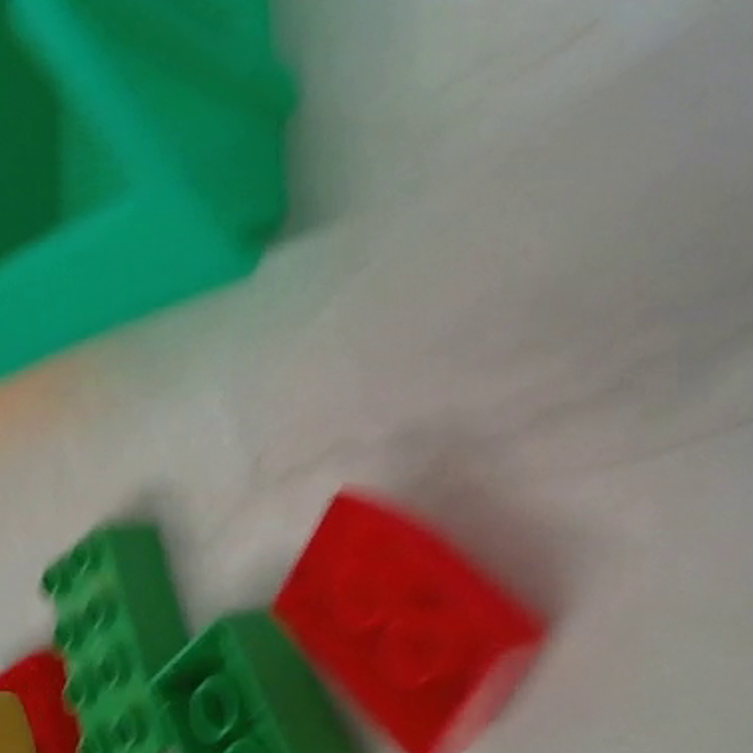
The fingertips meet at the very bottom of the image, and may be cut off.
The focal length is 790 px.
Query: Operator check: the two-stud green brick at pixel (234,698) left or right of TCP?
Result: Left.
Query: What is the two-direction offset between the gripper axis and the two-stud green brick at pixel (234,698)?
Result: 3.5 centimeters left; 6.0 centimeters down.
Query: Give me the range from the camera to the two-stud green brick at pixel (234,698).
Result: 17.8 centimeters.
